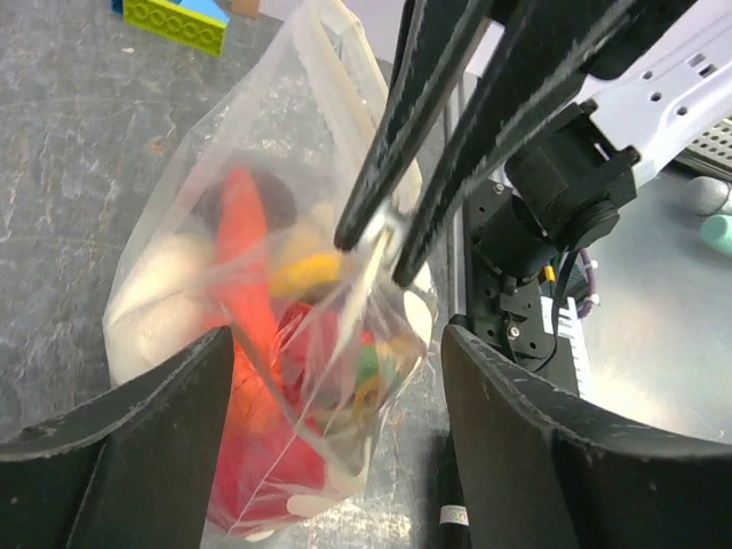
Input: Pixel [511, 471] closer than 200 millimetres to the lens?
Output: yes
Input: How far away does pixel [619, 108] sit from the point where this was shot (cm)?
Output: 34.3 centimetres from the camera.
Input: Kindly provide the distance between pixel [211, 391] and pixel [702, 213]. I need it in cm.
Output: My estimate is 68.5 centimetres.
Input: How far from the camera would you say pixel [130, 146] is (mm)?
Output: Depth: 385 millimetres.
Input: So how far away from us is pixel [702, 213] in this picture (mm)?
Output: Maybe 623 millimetres.
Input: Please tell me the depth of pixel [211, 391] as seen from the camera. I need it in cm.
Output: Looks like 11.8 centimetres.
